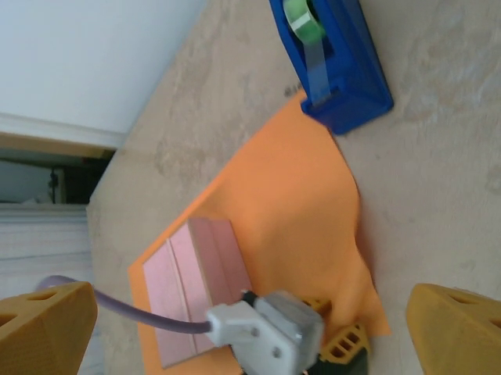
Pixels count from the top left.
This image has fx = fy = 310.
If we want the gripper farther from the translucent green tape roll, do we nudge it right or left?
Answer:
left
Given the orange paper at <286, 191>, is the translucent green tape roll down or up from it in the picture?
Answer:
up
Should the robot shift its gripper right or left to close the space between the gripper and the orange paper at <286, 191>?
Answer:
right
